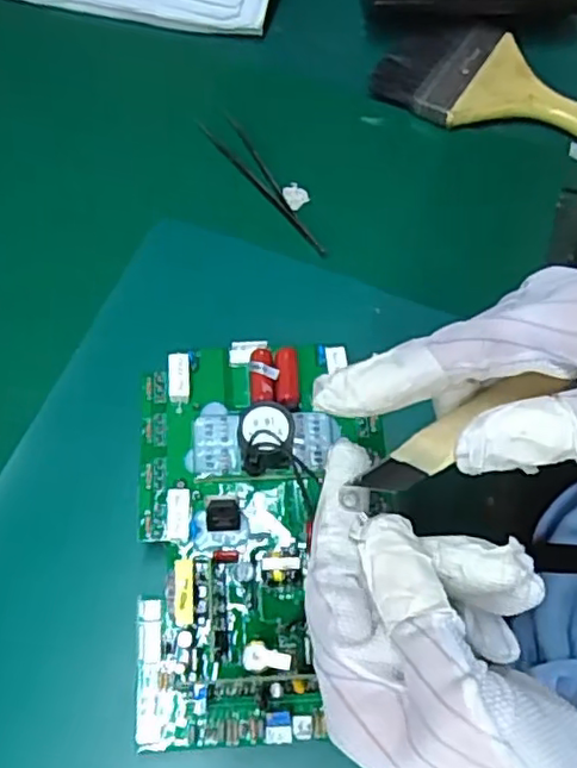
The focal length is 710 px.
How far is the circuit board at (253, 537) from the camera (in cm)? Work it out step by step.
Edge pixels: (261, 340), (253, 747)
Real size ≈ 17.8 cm
Size in the image = √((261 - 253)² + (747 - 340)²) = 407 px
Depth = focal length × real size / size in the image = 710 × 17.8 / 407 = 31.1 cm
